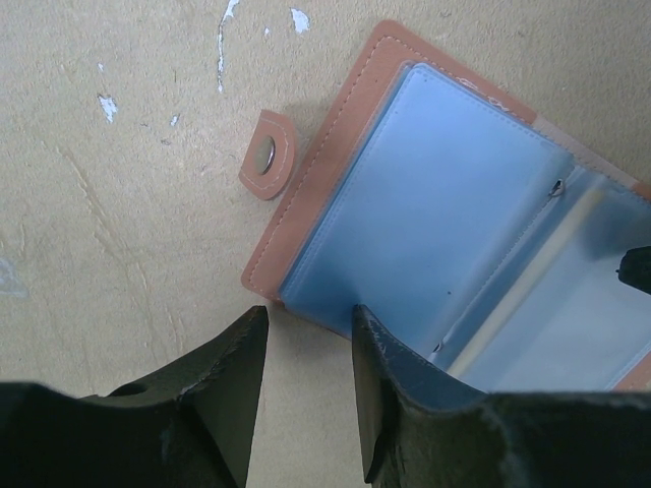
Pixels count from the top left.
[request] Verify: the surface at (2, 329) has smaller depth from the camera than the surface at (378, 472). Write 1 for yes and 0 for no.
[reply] 0
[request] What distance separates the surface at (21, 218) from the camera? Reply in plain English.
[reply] From the lens, the surface at (21, 218) is about 14.8 cm away.
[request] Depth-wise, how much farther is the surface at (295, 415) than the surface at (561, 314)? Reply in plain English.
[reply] The extra depth of the surface at (295, 415) over the surface at (561, 314) is 3.3 cm.
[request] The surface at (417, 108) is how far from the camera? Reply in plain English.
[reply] Seen from the camera, the surface at (417, 108) lies at a depth of 12.0 cm.
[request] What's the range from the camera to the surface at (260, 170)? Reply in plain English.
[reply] The camera depth at the surface at (260, 170) is 13.3 cm.
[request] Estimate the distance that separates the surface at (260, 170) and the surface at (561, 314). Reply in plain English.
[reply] The distance separating the surface at (260, 170) and the surface at (561, 314) is roughly 11.9 cm.
